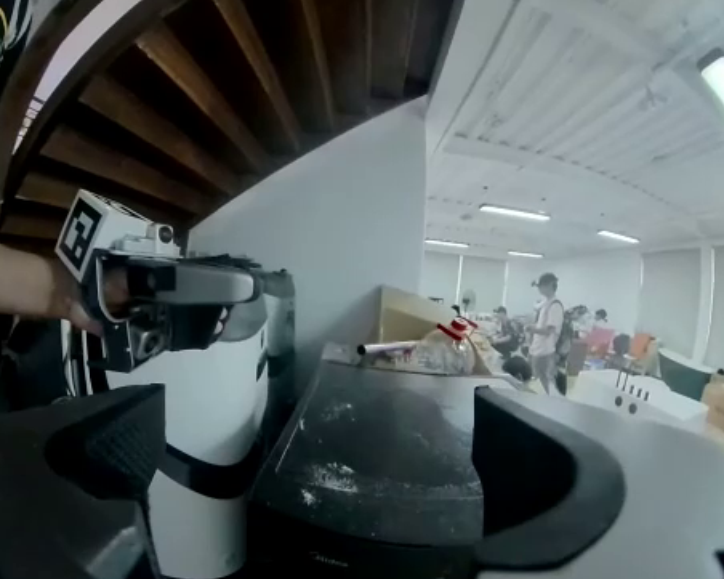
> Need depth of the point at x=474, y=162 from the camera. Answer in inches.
93.0in
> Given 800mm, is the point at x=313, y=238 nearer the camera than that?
no
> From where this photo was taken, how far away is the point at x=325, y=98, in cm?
110.7cm
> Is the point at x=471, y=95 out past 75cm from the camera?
yes
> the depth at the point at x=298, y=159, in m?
1.473m
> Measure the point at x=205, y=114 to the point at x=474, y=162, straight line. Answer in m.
2.575m
